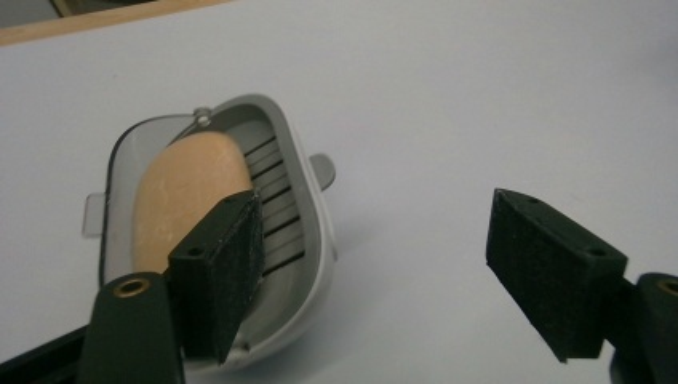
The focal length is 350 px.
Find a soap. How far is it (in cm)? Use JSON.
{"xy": [195, 173], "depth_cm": 14.8}
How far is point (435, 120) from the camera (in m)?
0.26
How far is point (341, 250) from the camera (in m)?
0.19
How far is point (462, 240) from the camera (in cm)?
20.0
